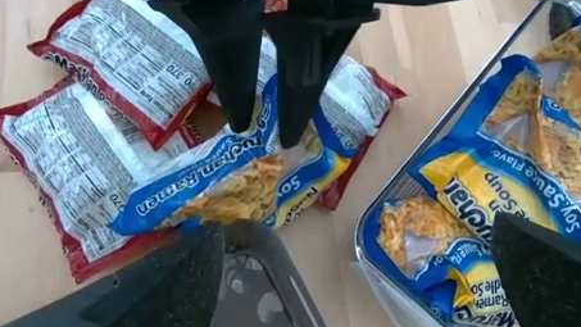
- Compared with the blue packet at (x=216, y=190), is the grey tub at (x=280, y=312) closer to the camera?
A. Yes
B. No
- B
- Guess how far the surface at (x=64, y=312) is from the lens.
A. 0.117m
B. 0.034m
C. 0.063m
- C
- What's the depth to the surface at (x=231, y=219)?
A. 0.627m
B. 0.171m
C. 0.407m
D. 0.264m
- D
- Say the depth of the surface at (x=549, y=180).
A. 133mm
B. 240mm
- B
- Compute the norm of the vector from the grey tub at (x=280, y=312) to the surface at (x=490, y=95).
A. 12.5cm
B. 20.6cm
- B
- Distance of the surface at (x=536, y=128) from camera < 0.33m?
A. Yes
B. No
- A
